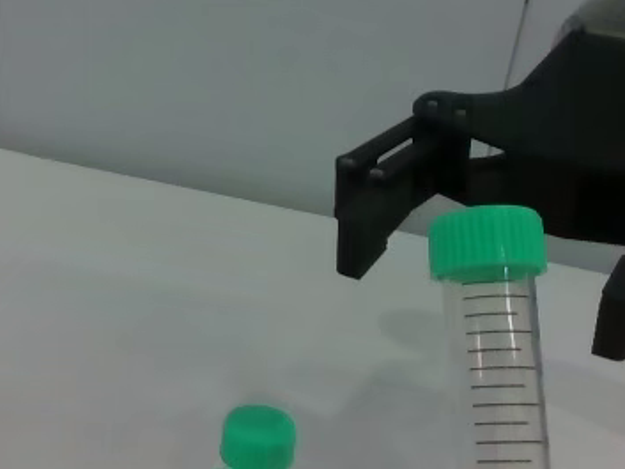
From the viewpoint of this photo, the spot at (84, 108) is 83 centimeters away.
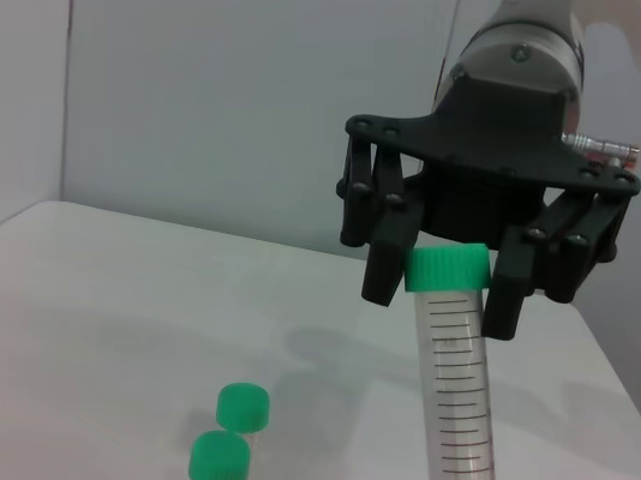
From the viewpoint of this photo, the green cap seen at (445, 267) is 24 centimeters away.
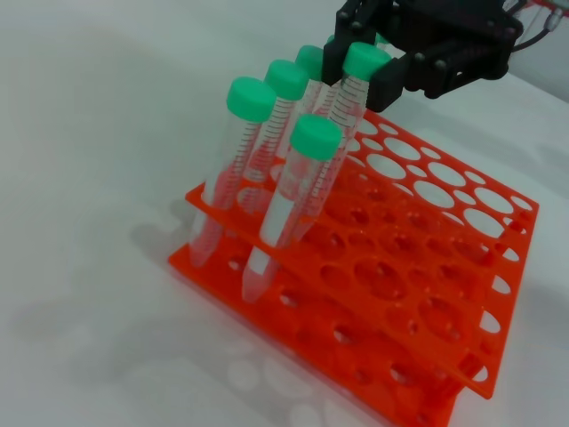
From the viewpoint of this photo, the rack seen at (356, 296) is 25 centimeters away.
